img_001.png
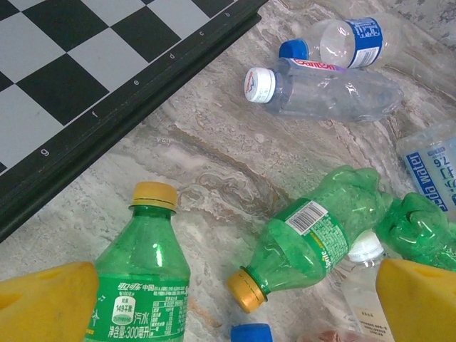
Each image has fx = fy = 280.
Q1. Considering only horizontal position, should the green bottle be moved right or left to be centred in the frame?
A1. right

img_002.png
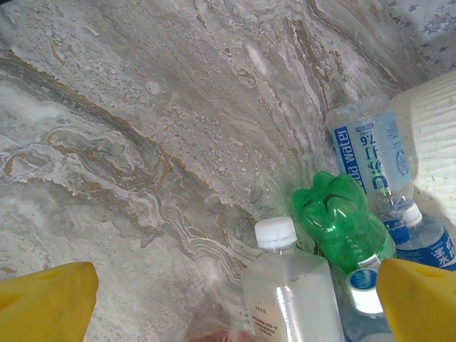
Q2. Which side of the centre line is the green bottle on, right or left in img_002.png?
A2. right

